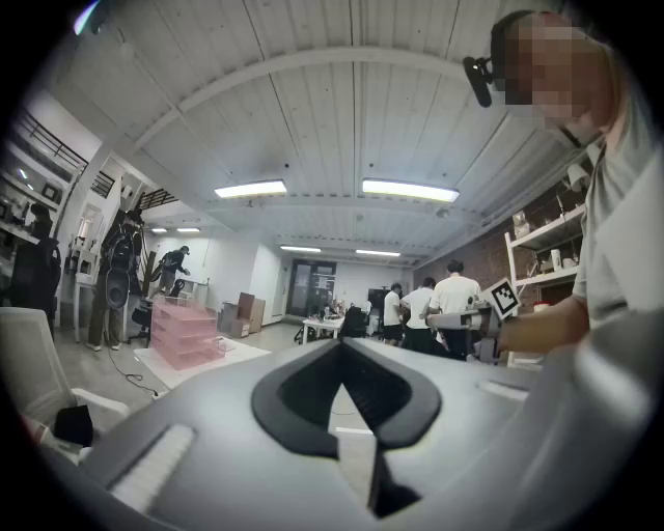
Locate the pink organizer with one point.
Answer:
[181, 331]

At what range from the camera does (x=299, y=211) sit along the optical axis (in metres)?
3.240

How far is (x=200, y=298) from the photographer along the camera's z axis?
11.135 ft

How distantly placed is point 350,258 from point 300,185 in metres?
3.214

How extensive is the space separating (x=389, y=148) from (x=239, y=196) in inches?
113.43

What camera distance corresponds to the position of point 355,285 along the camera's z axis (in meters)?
5.141

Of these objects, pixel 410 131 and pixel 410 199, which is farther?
pixel 410 199

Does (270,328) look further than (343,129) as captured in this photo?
Yes

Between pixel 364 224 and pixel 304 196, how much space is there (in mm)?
1526

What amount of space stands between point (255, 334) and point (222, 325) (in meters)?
0.850

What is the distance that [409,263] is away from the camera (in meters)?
5.092

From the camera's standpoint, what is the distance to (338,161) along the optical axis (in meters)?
1.870

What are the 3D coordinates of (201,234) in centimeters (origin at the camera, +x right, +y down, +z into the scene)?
(-446.8, -97.8, 427.6)

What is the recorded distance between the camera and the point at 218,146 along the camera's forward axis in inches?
61.69

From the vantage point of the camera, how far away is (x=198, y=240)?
4.233 m

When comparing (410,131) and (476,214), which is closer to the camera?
(410,131)

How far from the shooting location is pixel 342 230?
13.103 feet

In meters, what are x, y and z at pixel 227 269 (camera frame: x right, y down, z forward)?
(-3.031, 0.147, 3.919)
